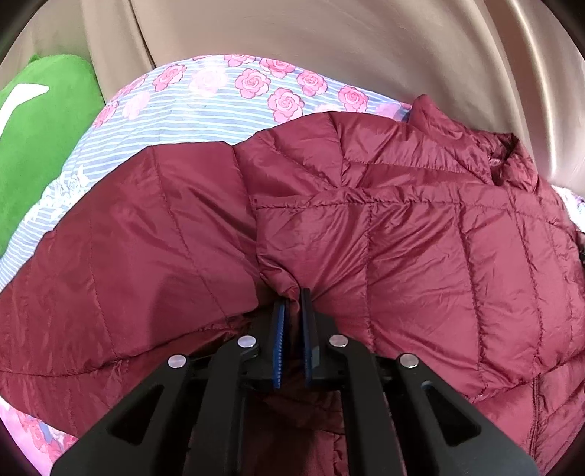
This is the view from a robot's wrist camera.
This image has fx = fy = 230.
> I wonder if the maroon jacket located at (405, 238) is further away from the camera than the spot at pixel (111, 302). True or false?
True
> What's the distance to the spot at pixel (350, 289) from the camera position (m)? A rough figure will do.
0.14 metres
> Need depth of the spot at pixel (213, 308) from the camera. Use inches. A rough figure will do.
5 inches
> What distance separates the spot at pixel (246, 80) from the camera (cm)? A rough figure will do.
19 centimetres
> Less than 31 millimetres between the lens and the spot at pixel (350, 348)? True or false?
False
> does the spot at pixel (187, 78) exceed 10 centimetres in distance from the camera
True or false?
True
